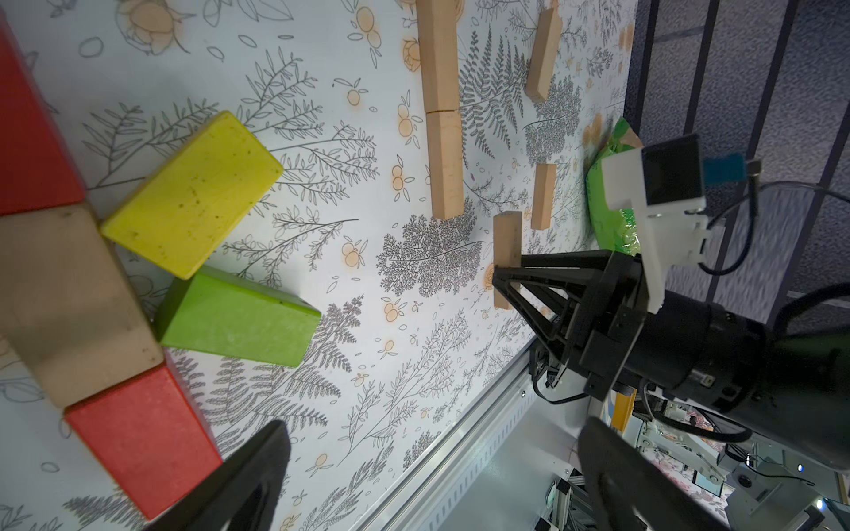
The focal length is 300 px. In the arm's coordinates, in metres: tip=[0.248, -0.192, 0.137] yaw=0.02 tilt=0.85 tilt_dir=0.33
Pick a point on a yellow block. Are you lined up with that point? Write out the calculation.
Yellow block: at (172, 222)
Going straight down, the gripper lands at: (302, 337)
Gap right in the image ~ -0.043 m
Gap up in the image ~ 0.060 m
Image right, in the arm's axes = (cos(yaw), sin(yaw)) = (cos(0.02), sin(0.02)) = (1.000, 0.020)
Image up, in the arm's axes = (-sin(yaw), cos(yaw)) = (-0.020, 1.000)
Move = gap right * image right + gap up * image up = -0.043 * (1.000, 0.020) + 0.060 * (-0.020, 1.000) = (-0.044, 0.059) m
Goal = tip + move = (0.248, -0.192) + (-0.044, 0.059) = (0.204, -0.133) m
Length of the move = sqrt((-0.044)**2 + 0.059**2) = 0.074 m
Lined up (within 0.02 m)? 0.074 >= 0.02, so no
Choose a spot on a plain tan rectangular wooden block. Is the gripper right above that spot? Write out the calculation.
Plain tan rectangular wooden block: at (75, 327)
Going straight down, the gripper lands at: (302, 337)
Gap right in the image ~ -0.072 m
Gap up in the image ~ 0.030 m
Image right, in the arm's axes = (cos(yaw), sin(yaw)) = (cos(0.02), sin(0.02)) = (1.000, 0.020)
Image up, in the arm's axes = (-sin(yaw), cos(yaw)) = (-0.020, 1.000)
Move = gap right * image right + gap up * image up = -0.072 * (1.000, 0.020) + 0.030 * (-0.020, 1.000) = (-0.073, 0.029) m
Goal = tip + move = (0.248, -0.192) + (-0.073, 0.029) = (0.175, -0.163) m
Length of the move = sqrt((-0.073)**2 + 0.029**2) = 0.079 m
Lined up (within 0.02 m)? 0.079 >= 0.02, so no
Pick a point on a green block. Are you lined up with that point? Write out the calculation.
Green block: at (226, 316)
Going straight down, the gripper lands at: (302, 337)
Gap right in the image ~ -0.032 m
Gap up in the image ~ 0.022 m
Image right, in the arm's axes = (cos(yaw), sin(yaw)) = (cos(0.02), sin(0.02)) = (1.000, 0.020)
Image up, in the arm's axes = (-sin(yaw), cos(yaw)) = (-0.020, 1.000)
Move = gap right * image right + gap up * image up = -0.032 * (1.000, 0.020) + 0.022 * (-0.020, 1.000) = (-0.032, 0.021) m
Goal = tip + move = (0.248, -0.192) + (-0.032, 0.021) = (0.216, -0.171) m
Length of the move = sqrt((-0.032)**2 + 0.021**2) = 0.038 m
Lined up (within 0.02 m)? 0.038 >= 0.02, so no
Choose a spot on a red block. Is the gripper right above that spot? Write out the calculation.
Red block: at (140, 425)
Going straight down, the gripper lands at: (302, 337)
Gap right in the image ~ -0.064 m
Gap up in the image ~ -0.012 m
Image right, in the arm's axes = (cos(yaw), sin(yaw)) = (cos(0.02), sin(0.02)) = (1.000, 0.020)
Image up, in the arm's axes = (-sin(yaw), cos(yaw)) = (-0.020, 1.000)
Move = gap right * image right + gap up * image up = -0.064 * (1.000, 0.020) + (-0.012) * (-0.020, 1.000) = (-0.064, -0.013) m
Goal = tip + move = (0.248, -0.192) + (-0.064, -0.013) = (0.184, -0.205) m
Length of the move = sqrt((-0.064)**2 + (-0.013)**2) = 0.065 m
Lined up (within 0.02 m)? 0.065 >= 0.02, so no
